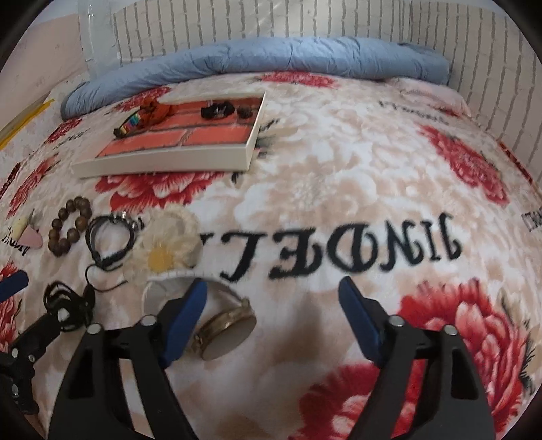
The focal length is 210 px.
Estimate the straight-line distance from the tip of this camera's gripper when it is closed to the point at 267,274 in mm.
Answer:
29

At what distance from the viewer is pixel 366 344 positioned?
72 millimetres

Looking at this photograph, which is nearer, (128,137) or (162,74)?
(128,137)

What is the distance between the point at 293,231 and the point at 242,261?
0.053 m

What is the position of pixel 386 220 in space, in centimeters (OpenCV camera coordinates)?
(11.3, -0.2, 18.4)

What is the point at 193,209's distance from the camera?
0.205 metres

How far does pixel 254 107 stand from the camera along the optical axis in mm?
384

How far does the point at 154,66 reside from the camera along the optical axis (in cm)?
59.9

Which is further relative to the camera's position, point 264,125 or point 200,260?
point 264,125

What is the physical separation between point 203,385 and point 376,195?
0.234 m

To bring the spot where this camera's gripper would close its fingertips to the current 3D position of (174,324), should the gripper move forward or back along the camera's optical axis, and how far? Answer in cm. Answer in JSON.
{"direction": "back", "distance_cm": 5.5}

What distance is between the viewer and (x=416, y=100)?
1.770 feet

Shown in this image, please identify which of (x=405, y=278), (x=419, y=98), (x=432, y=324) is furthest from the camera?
(x=419, y=98)

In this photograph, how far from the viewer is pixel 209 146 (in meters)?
0.217

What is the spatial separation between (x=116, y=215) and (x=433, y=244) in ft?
1.078

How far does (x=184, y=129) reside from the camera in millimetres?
323

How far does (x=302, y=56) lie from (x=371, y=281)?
818mm

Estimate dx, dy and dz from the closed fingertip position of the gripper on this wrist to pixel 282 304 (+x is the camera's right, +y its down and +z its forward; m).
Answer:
(0.007, 0.022, 0.010)

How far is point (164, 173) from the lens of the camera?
0.249m

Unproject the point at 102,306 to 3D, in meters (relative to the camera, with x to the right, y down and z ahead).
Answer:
(-0.149, 0.074, 0.127)

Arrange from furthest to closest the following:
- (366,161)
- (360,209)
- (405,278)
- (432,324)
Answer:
1. (366,161)
2. (360,209)
3. (405,278)
4. (432,324)

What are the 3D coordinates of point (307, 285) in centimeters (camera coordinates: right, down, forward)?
(2.6, 4.7, 14.8)

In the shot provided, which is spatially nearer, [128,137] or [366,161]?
[366,161]

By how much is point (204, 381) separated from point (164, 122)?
446 mm

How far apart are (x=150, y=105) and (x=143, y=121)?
4.1 centimetres

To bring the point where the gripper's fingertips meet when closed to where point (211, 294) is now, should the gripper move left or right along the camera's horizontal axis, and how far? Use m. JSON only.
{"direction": "left", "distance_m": 0.041}

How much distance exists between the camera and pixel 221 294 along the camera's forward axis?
12.7 centimetres
